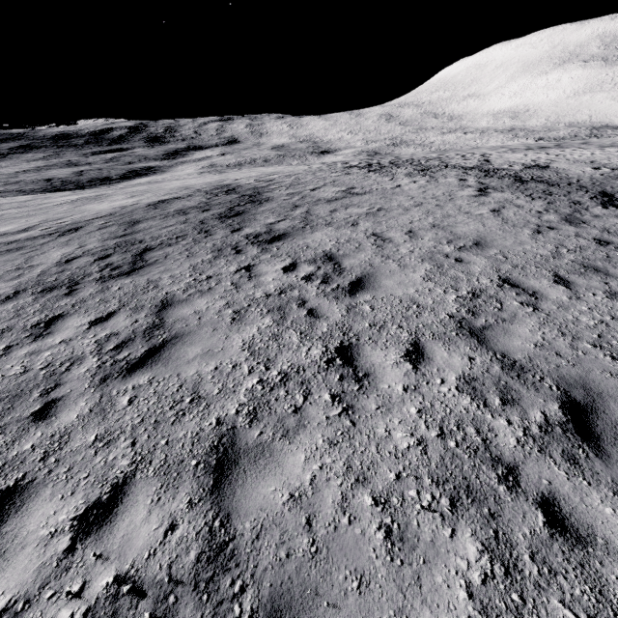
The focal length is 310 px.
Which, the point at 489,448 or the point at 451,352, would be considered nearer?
the point at 489,448

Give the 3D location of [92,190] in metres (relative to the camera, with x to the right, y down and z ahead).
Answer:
(-18.64, -10.17, 26.56)

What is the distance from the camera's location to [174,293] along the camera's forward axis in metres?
6.85

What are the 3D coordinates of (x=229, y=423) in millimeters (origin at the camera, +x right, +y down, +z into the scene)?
(-956, 1373, 3709)

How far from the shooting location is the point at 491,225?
964 centimetres

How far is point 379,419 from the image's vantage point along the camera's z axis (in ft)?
11.9

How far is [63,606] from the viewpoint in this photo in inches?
92.0

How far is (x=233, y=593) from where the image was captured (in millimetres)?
2348

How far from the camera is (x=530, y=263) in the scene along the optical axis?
280 inches

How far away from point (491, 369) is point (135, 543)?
446 centimetres

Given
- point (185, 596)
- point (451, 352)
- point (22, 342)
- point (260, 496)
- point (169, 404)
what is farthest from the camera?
point (22, 342)

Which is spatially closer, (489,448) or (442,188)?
(489,448)

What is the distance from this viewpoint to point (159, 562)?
8.35ft

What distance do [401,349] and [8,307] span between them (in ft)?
27.1

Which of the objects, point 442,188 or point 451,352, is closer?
point 451,352

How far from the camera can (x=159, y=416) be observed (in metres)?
3.86

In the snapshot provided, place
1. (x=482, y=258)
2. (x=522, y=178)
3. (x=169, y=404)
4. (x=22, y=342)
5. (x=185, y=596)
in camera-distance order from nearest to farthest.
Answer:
1. (x=185, y=596)
2. (x=169, y=404)
3. (x=22, y=342)
4. (x=482, y=258)
5. (x=522, y=178)

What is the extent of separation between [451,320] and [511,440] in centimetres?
236

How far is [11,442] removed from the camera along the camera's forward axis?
3664 millimetres

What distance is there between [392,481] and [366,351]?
2008 millimetres

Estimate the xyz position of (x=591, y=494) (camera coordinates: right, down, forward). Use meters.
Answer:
(2.56, 1.69, 2.80)

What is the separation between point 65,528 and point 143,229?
36.4 ft

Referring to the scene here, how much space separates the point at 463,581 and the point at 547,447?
1699 millimetres
